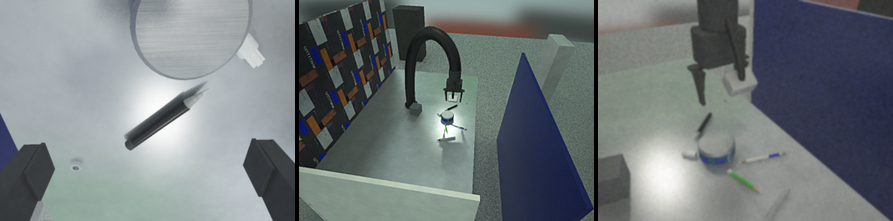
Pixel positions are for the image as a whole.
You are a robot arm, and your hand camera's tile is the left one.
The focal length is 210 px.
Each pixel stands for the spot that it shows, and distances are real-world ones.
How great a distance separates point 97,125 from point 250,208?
0.292 meters

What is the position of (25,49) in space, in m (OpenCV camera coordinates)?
(-0.108, -0.054, 0.188)

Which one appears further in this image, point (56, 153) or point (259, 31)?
point (56, 153)

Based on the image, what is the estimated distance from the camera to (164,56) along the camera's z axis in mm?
158

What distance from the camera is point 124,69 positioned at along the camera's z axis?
201 millimetres

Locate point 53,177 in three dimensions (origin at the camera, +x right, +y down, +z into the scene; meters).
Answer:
(-0.131, 0.094, 0.294)

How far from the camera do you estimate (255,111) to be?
0.233 m

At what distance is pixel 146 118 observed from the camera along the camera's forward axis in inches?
9.31

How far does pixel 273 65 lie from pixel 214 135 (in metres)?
0.097

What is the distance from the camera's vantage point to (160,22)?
14.3 cm

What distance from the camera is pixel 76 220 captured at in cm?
36.4

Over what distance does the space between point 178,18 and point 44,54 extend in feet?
0.409

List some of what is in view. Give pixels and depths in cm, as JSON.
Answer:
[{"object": "plug", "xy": [250, 52], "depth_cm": 17.9}, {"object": "can", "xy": [189, 30], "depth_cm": 14.7}, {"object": "marker", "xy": [163, 120], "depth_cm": 22.4}]

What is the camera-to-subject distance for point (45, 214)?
1.868 m

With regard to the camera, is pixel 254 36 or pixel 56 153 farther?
pixel 56 153

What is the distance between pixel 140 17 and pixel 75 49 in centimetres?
7.6

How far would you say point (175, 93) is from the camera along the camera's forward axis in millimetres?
217

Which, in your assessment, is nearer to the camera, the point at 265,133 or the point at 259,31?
the point at 259,31
